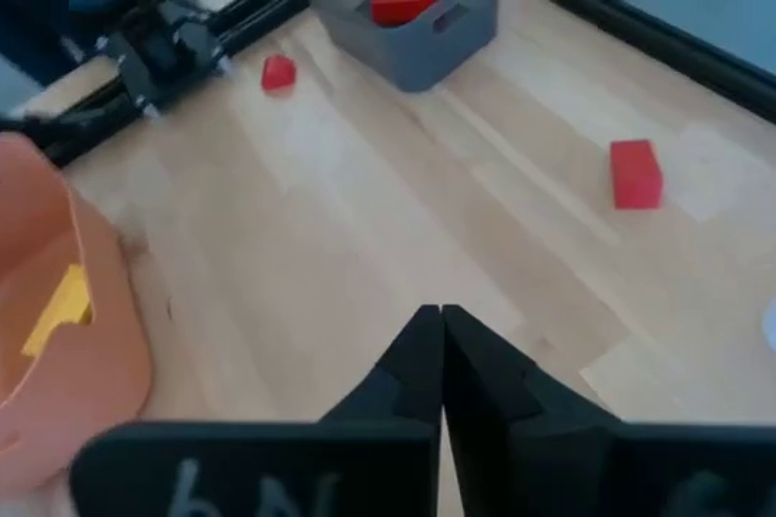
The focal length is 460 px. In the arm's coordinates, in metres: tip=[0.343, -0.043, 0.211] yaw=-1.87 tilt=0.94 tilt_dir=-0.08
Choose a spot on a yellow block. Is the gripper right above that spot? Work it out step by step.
Yellow block: at (66, 309)
Where the gripper would land: (502, 457)
Gap right in the image ≈ -0.358 m
Gap up in the image ≈ 0.127 m
Image right, in the arm's axes = (cos(yaw), sin(yaw)) = (cos(-1.87), sin(-1.87)) = (-0.295, -0.956)
Image up, in the arm's axes = (-sin(yaw), cos(yaw)) = (0.956, -0.295)
Move = gap right * image right + gap up * image up = -0.358 * (-0.295, -0.956) + 0.127 * (0.956, -0.295) = (0.227, 0.305) m
Goal = tip + move = (0.343, -0.043) + (0.227, 0.305) = (0.570, 0.262) m
Length of the move = sqrt(0.227^2 + 0.305^2) = 0.380 m
Lined up (within 0.02 m)? 0.380 >= 0.02, so no
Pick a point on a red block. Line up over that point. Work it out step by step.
Red block: at (635, 167)
Where the gripper would land: (502, 457)
Gap right in the image ≈ 0.120 m
Gap up in the image ≈ 0.188 m
Image right, in the arm's axes = (cos(yaw), sin(yaw)) = (cos(-1.87), sin(-1.87)) = (-0.295, -0.956)
Image up, in the arm's axes = (-sin(yaw), cos(yaw)) = (0.956, -0.295)
Move = gap right * image right + gap up * image up = 0.120 * (-0.295, -0.956) + 0.188 * (0.956, -0.295) = (0.144, -0.170) m
Goal = tip + move = (0.343, -0.043) + (0.144, -0.170) = (0.487, -0.213) m
Length of the move = sqrt(0.144^2 + (-0.170)^2) = 0.223 m
Lined up before moving (within 0.02 m)? 0.223 >= 0.02, so no
